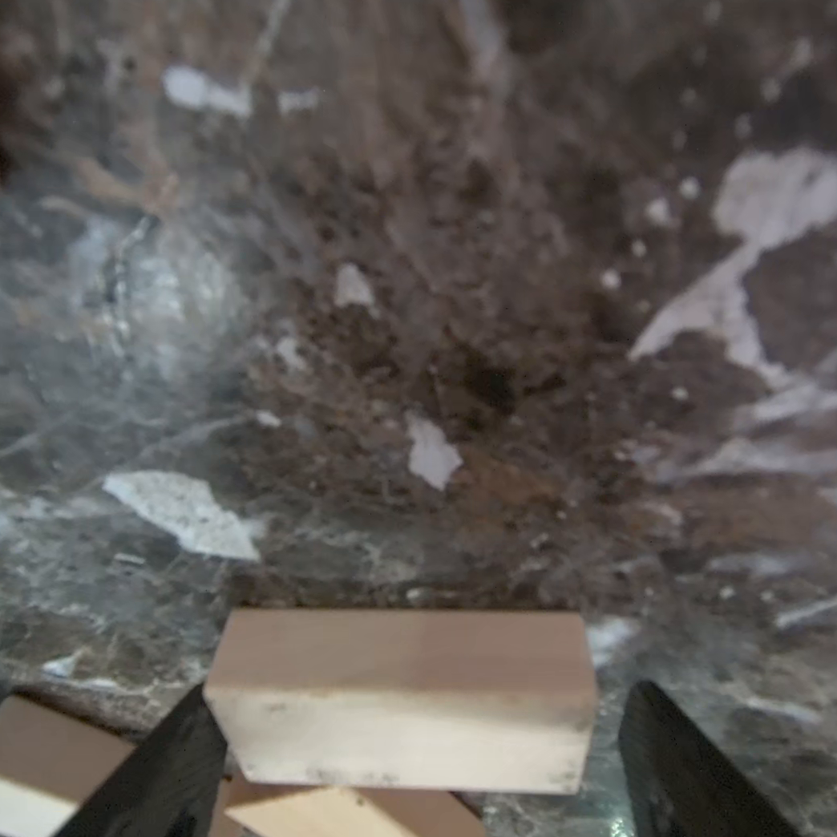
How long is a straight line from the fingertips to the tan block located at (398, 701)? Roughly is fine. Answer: About 2 centimeters straight-line.
